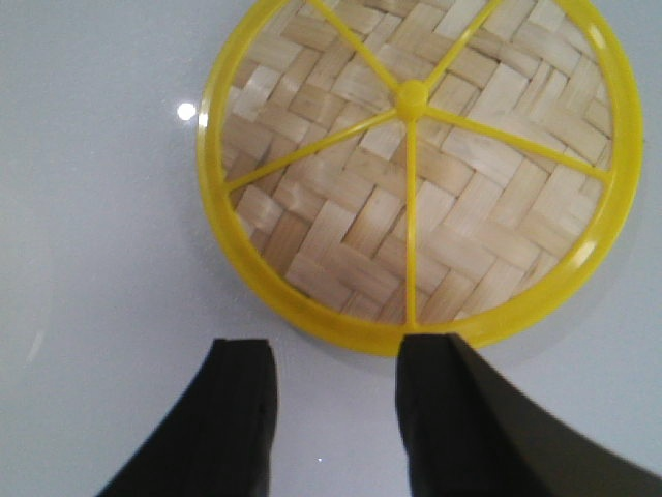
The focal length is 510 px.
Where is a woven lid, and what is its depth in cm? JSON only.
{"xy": [417, 171], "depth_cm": 23.3}
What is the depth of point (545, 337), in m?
0.25
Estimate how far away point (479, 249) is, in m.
0.23
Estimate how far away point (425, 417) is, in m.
0.09
